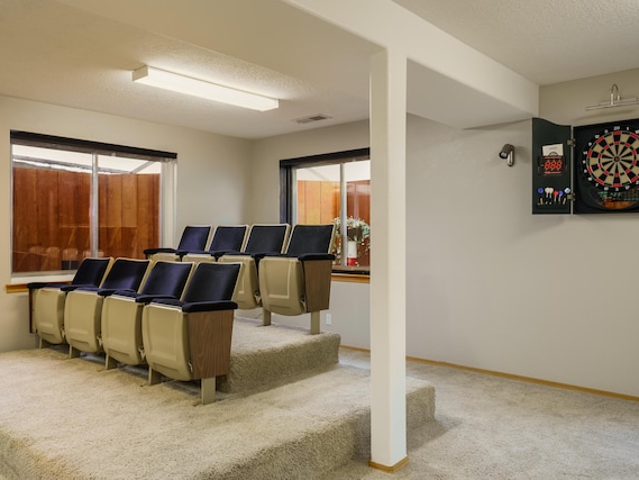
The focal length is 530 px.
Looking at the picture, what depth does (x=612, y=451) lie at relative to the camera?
3113 mm

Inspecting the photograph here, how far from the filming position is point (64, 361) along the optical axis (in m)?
4.33

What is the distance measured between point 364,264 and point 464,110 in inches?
91.1

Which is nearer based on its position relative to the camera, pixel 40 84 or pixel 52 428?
pixel 52 428

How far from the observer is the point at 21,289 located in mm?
4973

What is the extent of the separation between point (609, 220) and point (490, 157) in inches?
45.6

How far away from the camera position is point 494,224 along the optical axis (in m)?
4.82

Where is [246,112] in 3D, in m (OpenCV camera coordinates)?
(-0.76, -1.32, 5.53)

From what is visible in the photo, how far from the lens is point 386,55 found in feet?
9.50

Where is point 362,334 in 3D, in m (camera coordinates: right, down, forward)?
(0.47, 1.03, 5.79)

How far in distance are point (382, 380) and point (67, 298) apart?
9.18 ft

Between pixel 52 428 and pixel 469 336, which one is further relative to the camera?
pixel 469 336

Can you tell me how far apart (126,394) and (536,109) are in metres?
3.89

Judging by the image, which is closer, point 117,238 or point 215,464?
point 215,464

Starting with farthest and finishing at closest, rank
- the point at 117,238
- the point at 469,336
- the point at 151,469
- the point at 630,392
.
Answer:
the point at 117,238
the point at 469,336
the point at 630,392
the point at 151,469

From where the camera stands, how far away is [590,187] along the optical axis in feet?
13.9

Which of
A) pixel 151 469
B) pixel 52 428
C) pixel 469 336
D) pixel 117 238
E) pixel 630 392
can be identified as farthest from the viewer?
pixel 117 238

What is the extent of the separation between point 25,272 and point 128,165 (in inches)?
61.6

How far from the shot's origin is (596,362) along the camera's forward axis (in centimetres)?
424

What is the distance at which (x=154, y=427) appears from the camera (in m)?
2.87

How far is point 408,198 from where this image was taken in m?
5.45

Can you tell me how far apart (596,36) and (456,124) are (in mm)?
1519

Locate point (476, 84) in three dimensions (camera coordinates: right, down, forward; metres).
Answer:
(1.09, -1.08, 3.66)
